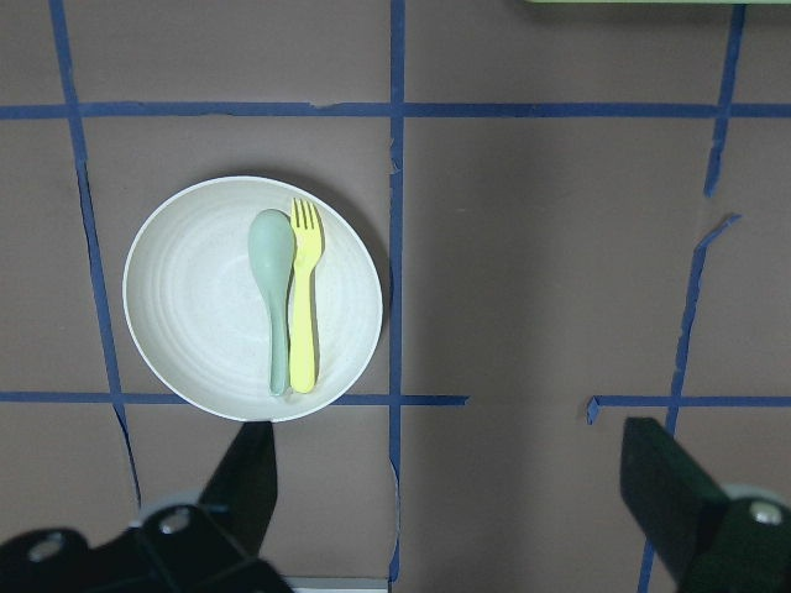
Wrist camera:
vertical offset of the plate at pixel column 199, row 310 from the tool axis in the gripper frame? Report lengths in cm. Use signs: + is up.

-4.0

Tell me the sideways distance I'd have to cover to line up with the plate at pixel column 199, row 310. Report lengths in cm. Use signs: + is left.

18.8

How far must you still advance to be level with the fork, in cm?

29.9

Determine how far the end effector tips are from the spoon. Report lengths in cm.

31.7

